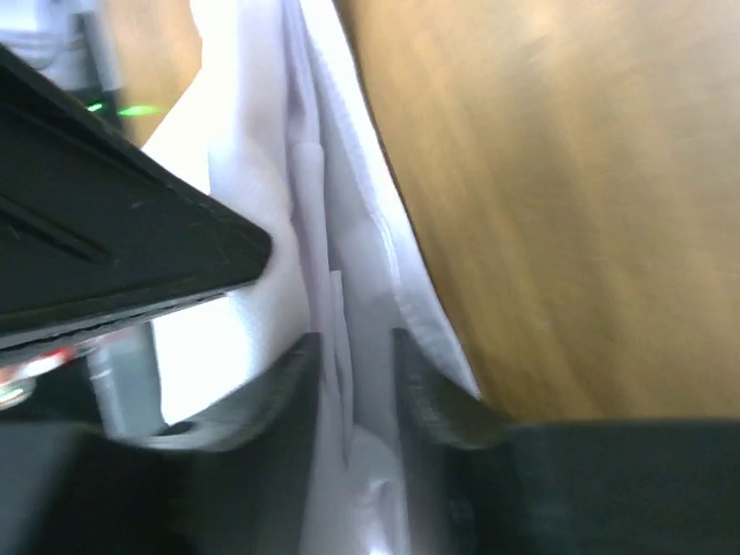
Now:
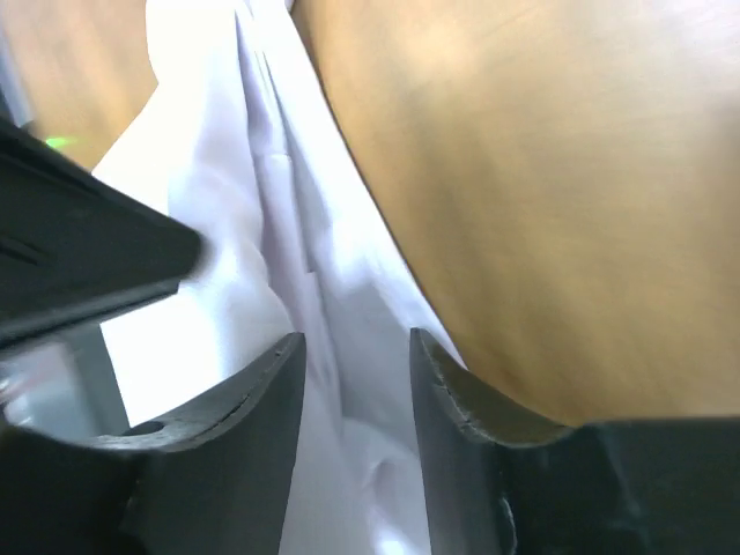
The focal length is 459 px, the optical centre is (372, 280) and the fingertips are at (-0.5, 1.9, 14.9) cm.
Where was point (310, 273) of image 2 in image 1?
[334, 271]
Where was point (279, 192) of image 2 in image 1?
[309, 183]
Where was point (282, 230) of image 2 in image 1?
[310, 224]
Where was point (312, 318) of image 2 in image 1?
[330, 318]
